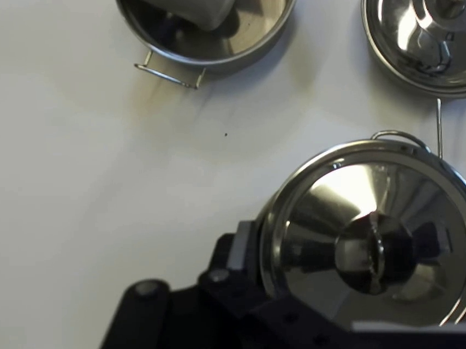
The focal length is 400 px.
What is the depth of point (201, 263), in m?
0.236
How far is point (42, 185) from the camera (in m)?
0.241
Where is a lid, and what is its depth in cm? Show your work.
Pixel: (374, 216)
Edges: (370, 139), (375, 319)
Size in the image = √((375 − 370)² + (319 − 139)²) = 180 px
Actual size ≈ 7.1 cm
Depth = focal length × actual size / size in the image = 400 × 7.1 / 180 = 15.8 cm
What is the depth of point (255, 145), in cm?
23.7
